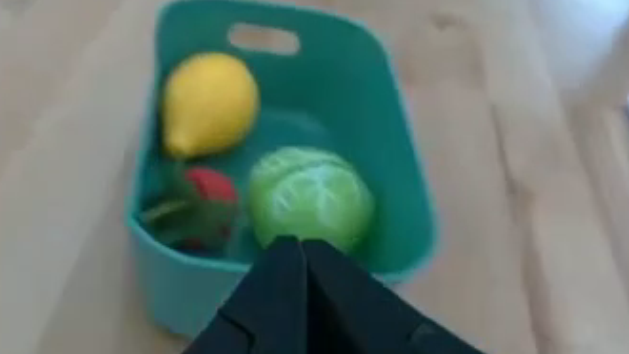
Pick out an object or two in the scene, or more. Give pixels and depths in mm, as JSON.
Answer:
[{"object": "yellow lemon", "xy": [210, 103], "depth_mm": 262}, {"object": "red strawberry", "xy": [201, 202], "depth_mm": 229}]

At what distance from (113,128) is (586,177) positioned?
251 mm

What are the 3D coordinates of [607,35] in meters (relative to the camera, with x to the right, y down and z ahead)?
(0.221, -0.108, 0.490)

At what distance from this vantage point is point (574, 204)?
330 millimetres

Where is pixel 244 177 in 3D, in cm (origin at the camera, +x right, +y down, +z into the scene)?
(-3.2, 0.0, 28.0)

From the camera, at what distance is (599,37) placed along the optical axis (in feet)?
1.597

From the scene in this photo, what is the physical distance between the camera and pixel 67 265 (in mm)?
230

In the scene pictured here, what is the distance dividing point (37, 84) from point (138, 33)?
0.244ft

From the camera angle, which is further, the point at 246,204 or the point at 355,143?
the point at 355,143

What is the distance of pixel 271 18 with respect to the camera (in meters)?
0.289

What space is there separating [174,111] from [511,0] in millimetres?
339

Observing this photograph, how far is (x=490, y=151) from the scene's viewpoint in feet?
1.142

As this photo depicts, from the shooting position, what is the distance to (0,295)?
0.700 feet

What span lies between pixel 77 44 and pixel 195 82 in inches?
4.29

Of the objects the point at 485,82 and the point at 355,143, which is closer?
the point at 355,143

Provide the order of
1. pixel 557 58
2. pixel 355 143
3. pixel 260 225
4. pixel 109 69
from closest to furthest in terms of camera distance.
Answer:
pixel 260 225 < pixel 355 143 < pixel 109 69 < pixel 557 58

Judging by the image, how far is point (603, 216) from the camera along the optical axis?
32.9 centimetres

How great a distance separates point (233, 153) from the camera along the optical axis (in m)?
0.290
